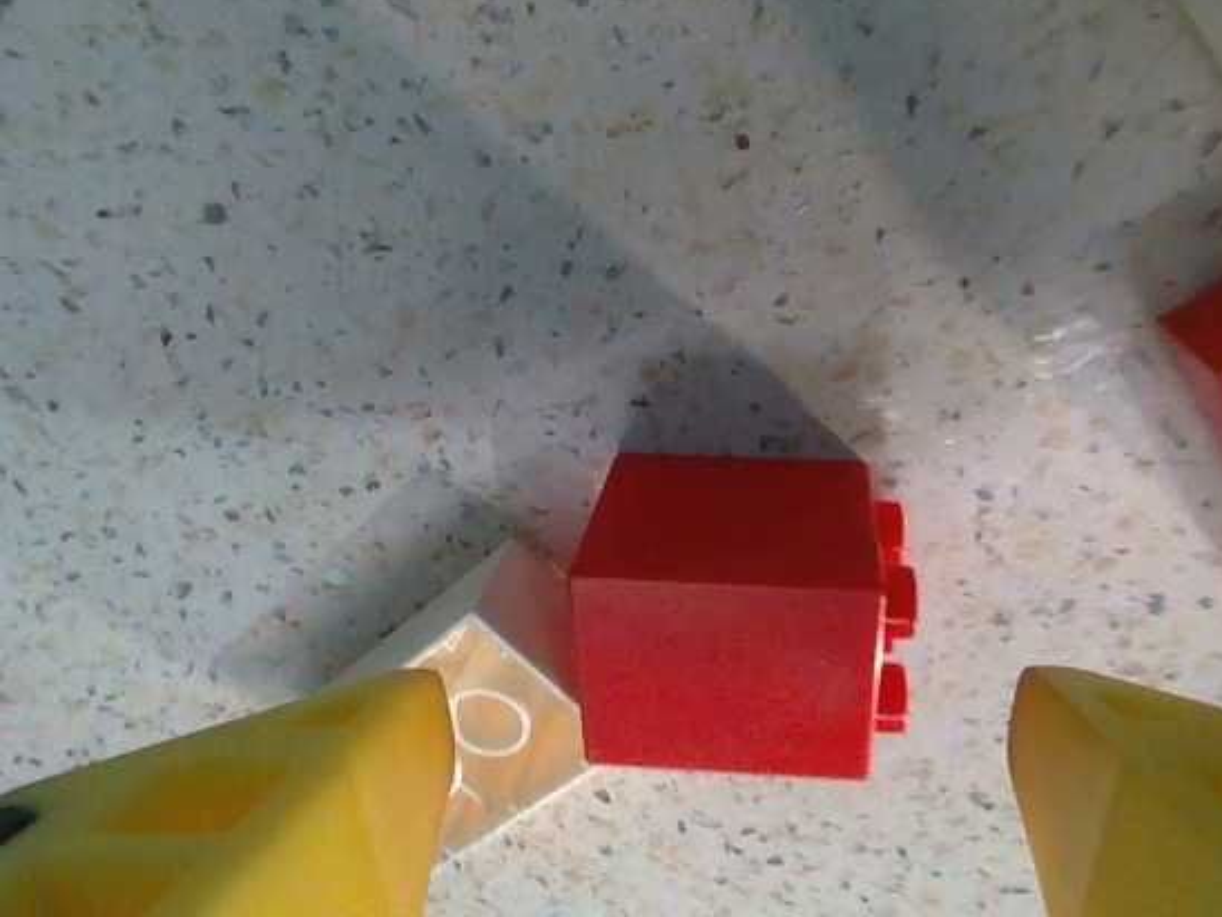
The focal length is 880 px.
- Tap the small cream lego @ <491, 706> on its right side, camera view. Does the small cream lego @ <491, 706> end up farther or closer, relative to the small red block lego @ <725, 616>?
- farther
- From the camera's view, which of the two is not the rightmost: the small red block lego @ <725, 616> or the small cream lego @ <491, 706>?
- the small cream lego
